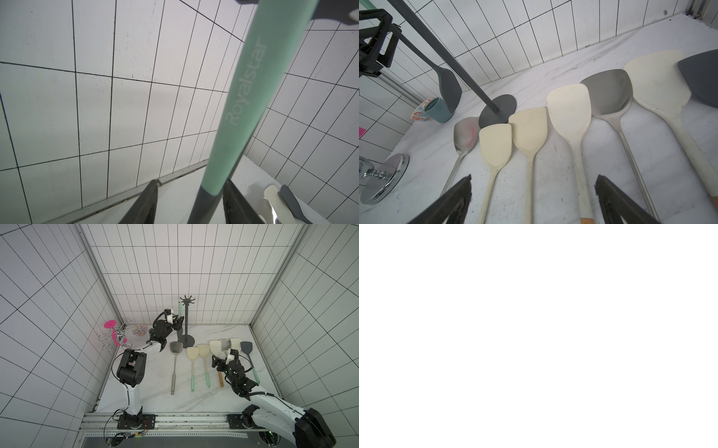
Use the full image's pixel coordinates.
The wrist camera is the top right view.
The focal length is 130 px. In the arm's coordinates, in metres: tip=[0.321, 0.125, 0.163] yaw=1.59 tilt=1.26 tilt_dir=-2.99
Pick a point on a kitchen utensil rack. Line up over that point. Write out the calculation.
Kitchen utensil rack: at (455, 63)
Going straight down, the gripper lands at: (570, 213)
Error right in the picture ≈ -0.175 m
Error up in the picture ≈ 0.242 m
Picture right, in the arm's axes = (cos(yaw), sin(yaw)) = (cos(1.59), sin(1.59)) = (-0.019, 1.000)
Picture up, in the arm's axes = (-sin(yaw), cos(yaw)) = (-1.000, -0.019)
Move = error right · picture right + error up · picture up = -0.175 · (-0.019, 1.000) + 0.242 · (-1.000, -0.019) = (-0.239, -0.180) m
Target = tip + move = (0.321, 0.125) + (-0.239, -0.180) = (0.082, -0.055) m
Length of the move = √((-0.239)² + (-0.180)²) = 0.299 m
Lined up to begin with (within 0.02 m)? 0.299 ≥ 0.02, so no
